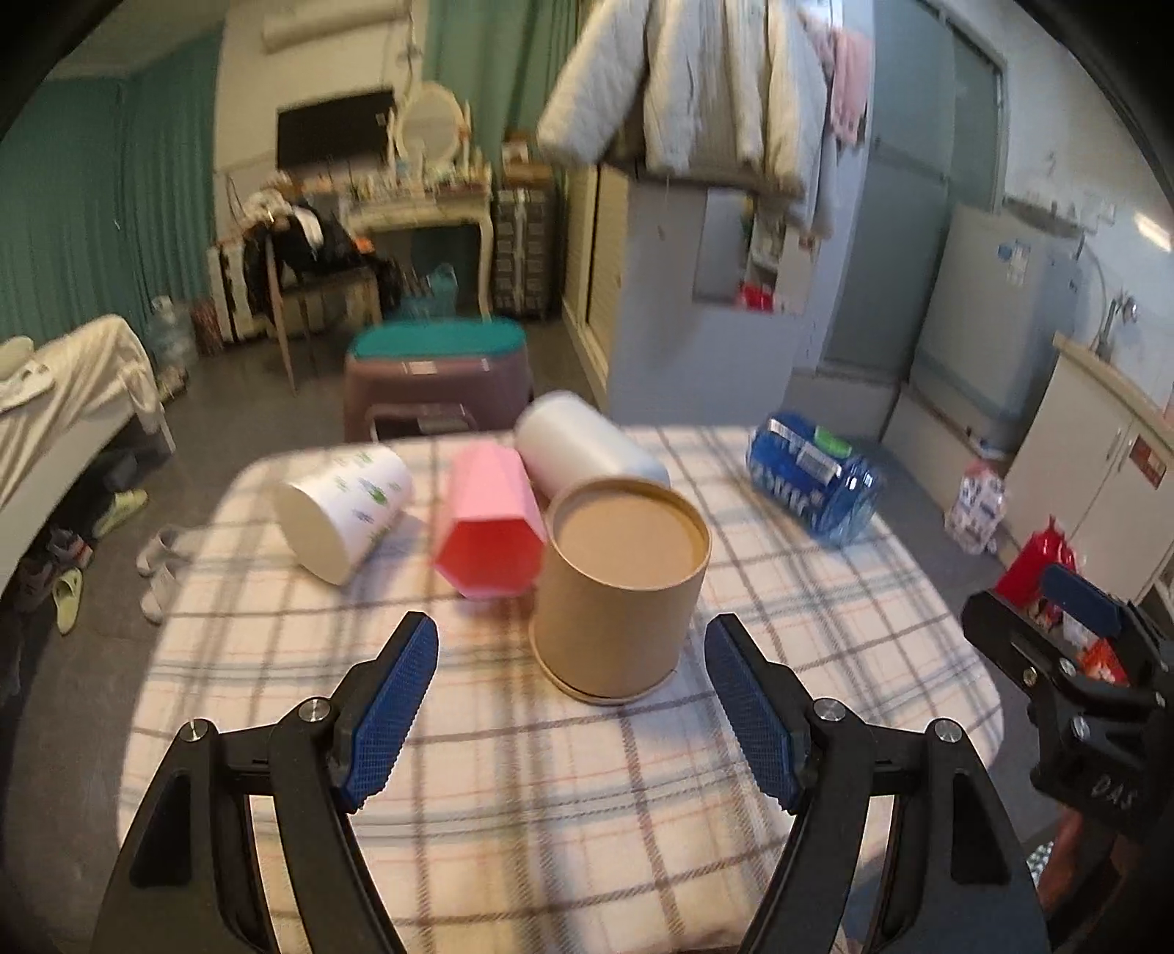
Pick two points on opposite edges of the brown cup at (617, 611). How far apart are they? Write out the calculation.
Physical size ≈ 11.6 cm
Edges: (604, 704), (636, 477)
Size in pixels = √((636 − 604)² + (704 − 477)²) = 229 px
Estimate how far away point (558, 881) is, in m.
0.142
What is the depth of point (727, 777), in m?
0.183
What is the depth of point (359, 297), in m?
2.229
